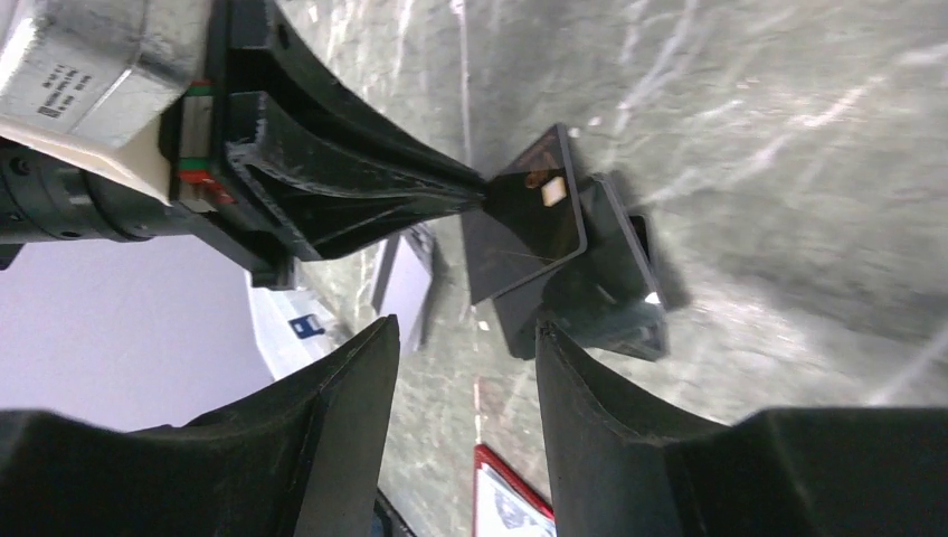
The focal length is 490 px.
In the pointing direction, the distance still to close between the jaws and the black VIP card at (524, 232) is 64 mm.
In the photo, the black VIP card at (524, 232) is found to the right of the gripper.
